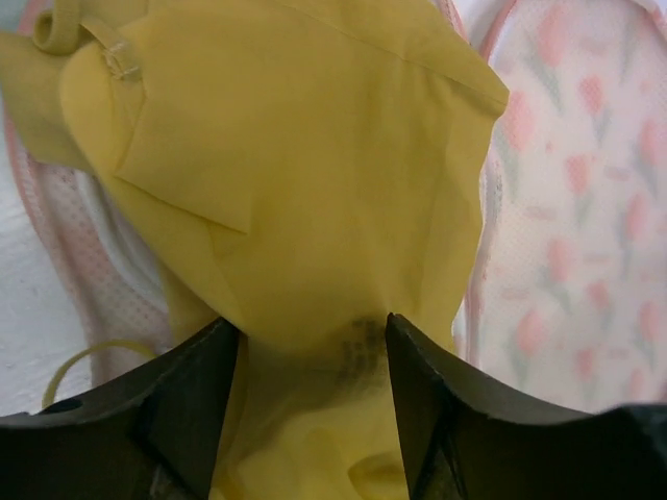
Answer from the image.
The lid at pixel x=584, y=207 and point x=20, y=193: which one is nearer to the camera?
=> Point x=20, y=193.
What is the distance between the camera and point x=124, y=335? A rough figure will do.
=> 15 cm.
Work out how far point x=412, y=89 is from the camera's viewpoint. A rough figure will do.
=> 15 cm.
How far from the camera would you say point x=540, y=131 is? A rough figure will do.
=> 22 cm.
